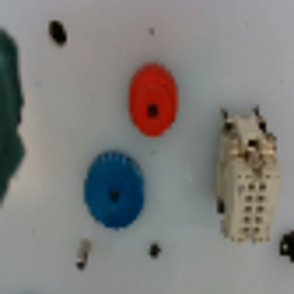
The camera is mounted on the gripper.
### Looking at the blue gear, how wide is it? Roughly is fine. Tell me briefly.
Somewhere near 6 centimetres.

